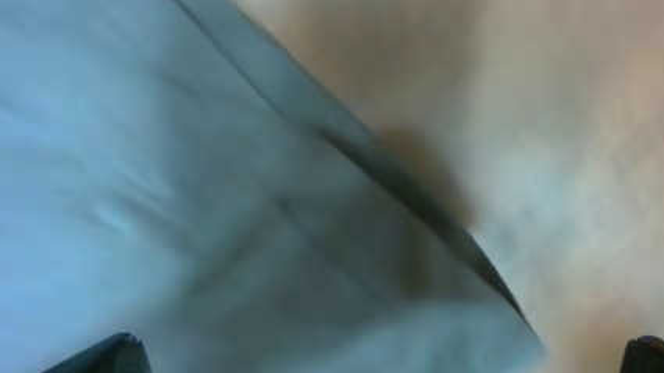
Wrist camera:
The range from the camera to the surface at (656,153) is 7.7 inches.
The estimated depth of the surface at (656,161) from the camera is 7.7 inches.
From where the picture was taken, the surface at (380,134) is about 7.4 inches away.
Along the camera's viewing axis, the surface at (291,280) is 8.3 inches out.
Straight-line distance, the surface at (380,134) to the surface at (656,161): 4.6 inches.
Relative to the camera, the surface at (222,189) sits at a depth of 7.7 inches.
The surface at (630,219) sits 8.2 inches from the camera.
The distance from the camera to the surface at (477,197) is 7.9 inches.
